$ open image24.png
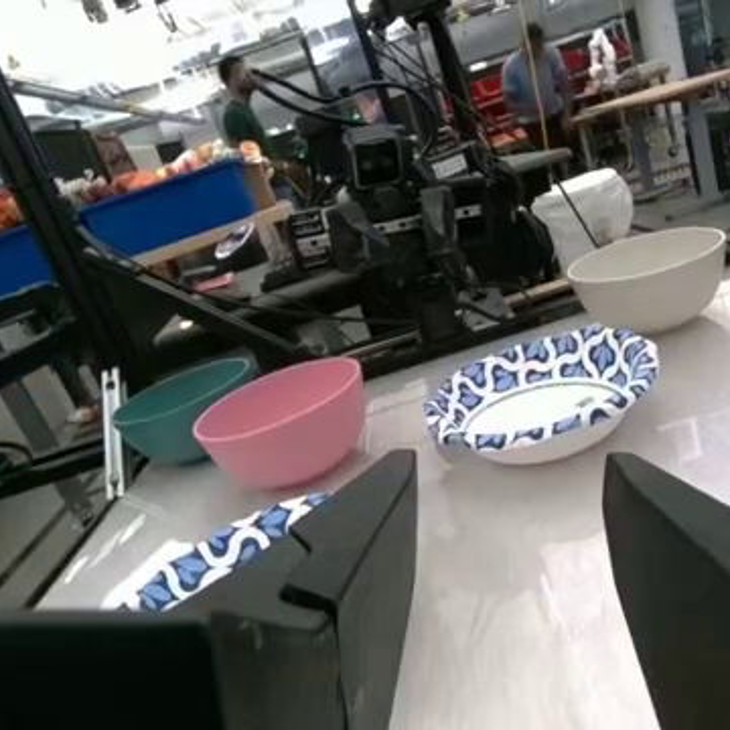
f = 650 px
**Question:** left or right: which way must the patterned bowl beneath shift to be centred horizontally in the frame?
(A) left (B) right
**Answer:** (B)

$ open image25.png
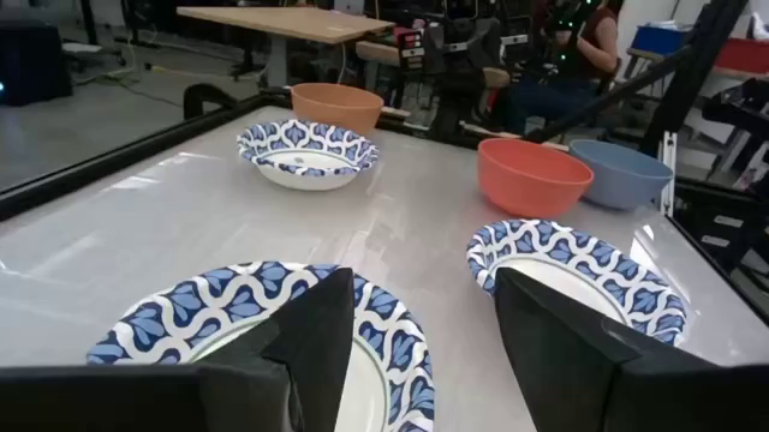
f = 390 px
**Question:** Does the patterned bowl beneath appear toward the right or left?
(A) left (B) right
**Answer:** (A)

